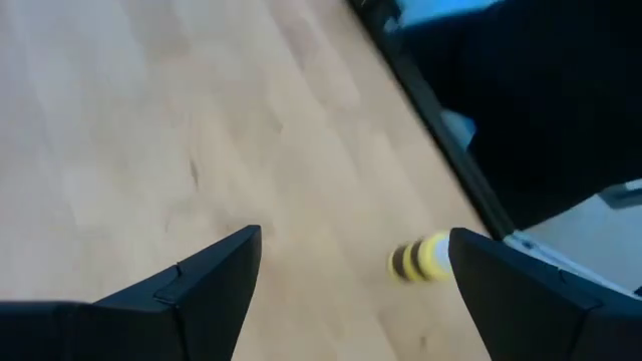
Q: At what distance from the camera does the point at x=45, y=142 appear? (in cm) Number only.
A: 27.4
Q: distance camera the point at x=41, y=126
(in cm) Number only.
A: 27.7
Q: Which one is closer up, the point at x=522, y=338 or the point at x=269, y=217?
A: point at x=522, y=338
Q: how far away is the point at x=210, y=268 from the point at x=522, y=338
(in cm) Number only.
A: 7.2
Q: Give me the depth of the point at x=270, y=201. (in cm) Number only.
A: 29.3
